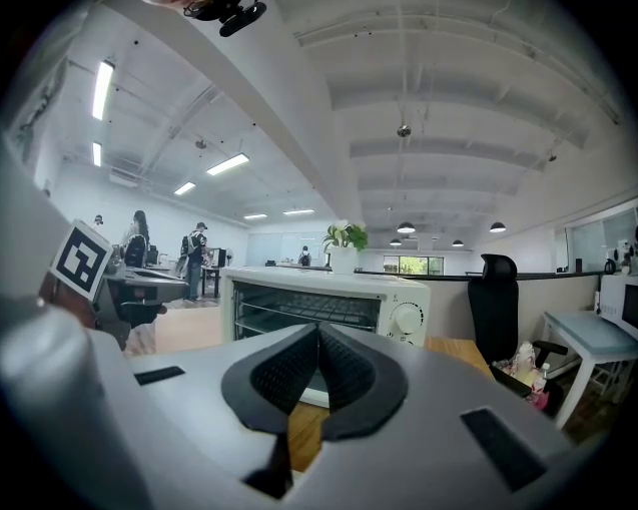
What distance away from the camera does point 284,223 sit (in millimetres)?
5887

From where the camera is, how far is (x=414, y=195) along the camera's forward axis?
4.207m

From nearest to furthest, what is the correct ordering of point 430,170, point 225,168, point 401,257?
point 225,168 → point 430,170 → point 401,257

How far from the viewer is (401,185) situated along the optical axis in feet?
12.712

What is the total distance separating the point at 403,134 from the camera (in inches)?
58.91

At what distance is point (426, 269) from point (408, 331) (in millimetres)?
6312

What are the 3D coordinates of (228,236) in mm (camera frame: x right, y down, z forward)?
(-3627, -715, 5566)

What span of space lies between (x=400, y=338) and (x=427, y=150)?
3.920 m

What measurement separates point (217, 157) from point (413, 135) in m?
4.476

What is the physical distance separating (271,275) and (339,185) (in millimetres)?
2735

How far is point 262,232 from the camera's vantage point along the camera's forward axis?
241.32 inches

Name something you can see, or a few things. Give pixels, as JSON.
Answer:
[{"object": "oven", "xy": [320, 295]}]

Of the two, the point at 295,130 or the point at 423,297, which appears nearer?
the point at 423,297

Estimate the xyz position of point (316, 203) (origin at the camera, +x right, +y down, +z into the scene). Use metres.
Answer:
(-0.075, -1.854, 5.319)

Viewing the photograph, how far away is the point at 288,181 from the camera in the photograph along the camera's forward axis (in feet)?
14.674

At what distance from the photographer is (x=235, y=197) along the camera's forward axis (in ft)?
17.384

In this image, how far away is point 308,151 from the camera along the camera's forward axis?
1410 millimetres

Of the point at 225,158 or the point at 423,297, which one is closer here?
the point at 423,297
